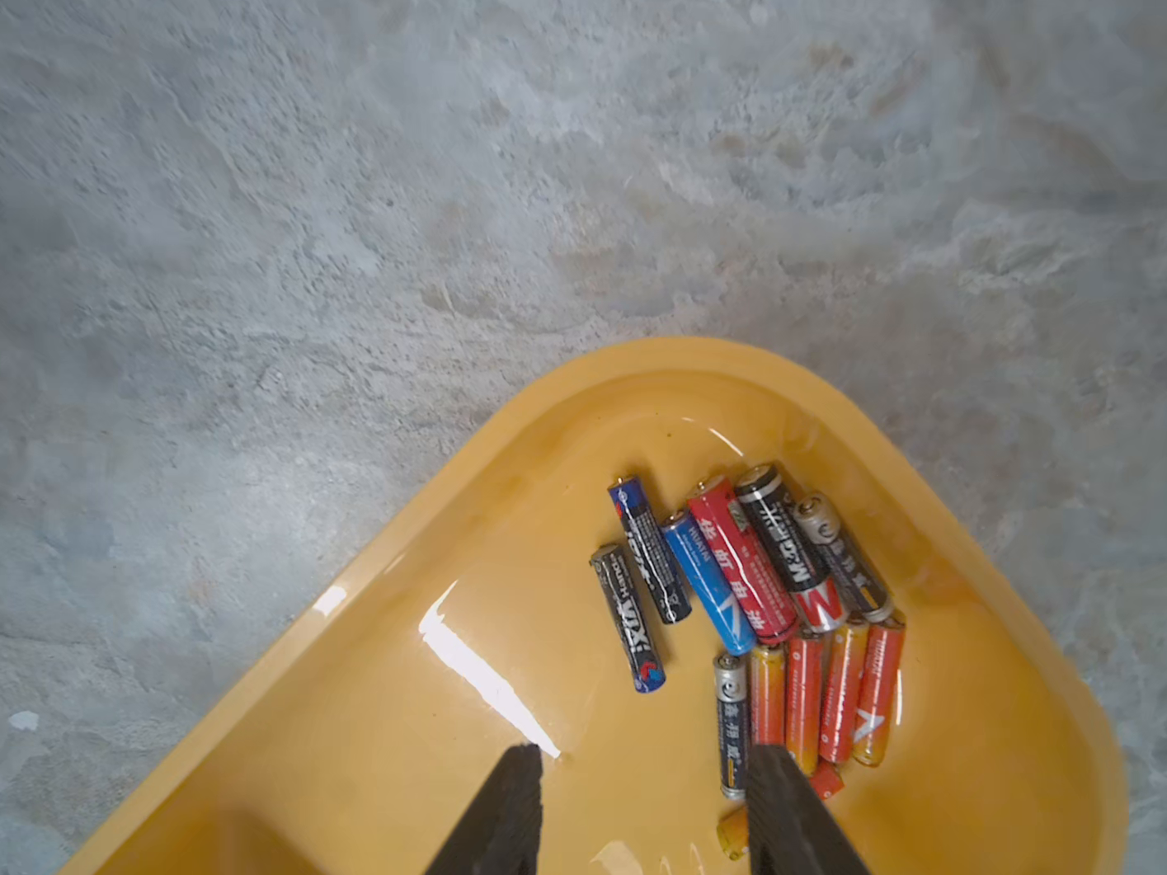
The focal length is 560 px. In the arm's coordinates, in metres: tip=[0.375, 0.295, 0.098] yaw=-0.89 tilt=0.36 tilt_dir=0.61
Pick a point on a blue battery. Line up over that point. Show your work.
Blue battery: at (708, 582)
Going straight down, the gripper lands at: (640, 599)
Error right in the picture ≈ 0.020 m
Error up in the picture ≈ 0.007 m
Picture right, in the arm's axes = (cos(yaw), sin(yaw)) = (cos(-0.89), sin(-0.89)) = (0.629, -0.777)
Picture up, in the arm's axes = (-sin(yaw), cos(yaw)) = (0.777, 0.629)
Move = error right * picture right + error up * picture up = 0.020 * (0.629, -0.777) + 0.007 * (0.777, 0.629) = (0.018, -0.011) m
New position = tip + move = (0.375, 0.295) + (0.018, -0.011) = (0.393, 0.284) m
Length of the move = sqrt(0.018^2 + (-0.011)^2) = 0.021 m
Lined up before the move (within 0.02 m)? 0.021 >= 0.02, so no
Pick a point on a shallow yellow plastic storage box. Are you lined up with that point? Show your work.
Shallow yellow plastic storage box: at (455, 651)
Going straight down, the gripper lands at: (640, 599)
Error right in the picture ≈ -0.059 m
Error up in the picture ≈ -0.019 m
Picture right, in the arm's axes = (cos(yaw), sin(yaw)) = (cos(-0.89), sin(-0.89)) = (0.629, -0.777)
Picture up, in the arm's axes = (-sin(yaw), cos(yaw)) = (0.777, 0.629)
Move = error right * picture right + error up * picture up = -0.059 * (0.629, -0.777) + (-0.019) * (0.777, 0.629) = (-0.052, 0.034) m
New position = tip + move = (0.375, 0.295) + (-0.052, 0.034) = (0.323, 0.329) m
Length of the move = sqrt((-0.052)^2 + 0.034^2) = 0.062 m
Lined up (within 0.02 m)? 0.062 >= 0.02, so no
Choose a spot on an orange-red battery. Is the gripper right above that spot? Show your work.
Orange-red battery: at (840, 699)
Going straight down, the gripper lands at: (640, 599)
Error right in the picture ≈ 0.062 m
Error up in the picture ≈ -0.027 m
Picture right, in the arm's axes = (cos(yaw), sin(yaw)) = (cos(-0.89), sin(-0.89)) = (0.629, -0.777)
Picture up, in the arm's axes = (-sin(yaw), cos(yaw)) = (0.777, 0.629)
Move = error right * picture right + error up * picture up = 0.062 * (0.629, -0.777) + (-0.027) * (0.777, 0.629) = (0.018, -0.065) m
New position = tip + move = (0.375, 0.295) + (0.018, -0.065) = (0.393, 0.230) m
Length of the move = sqrt(0.018^2 + (-0.065)^2) = 0.067 m
Lined up (within 0.02 m)? 0.067 >= 0.02, so no
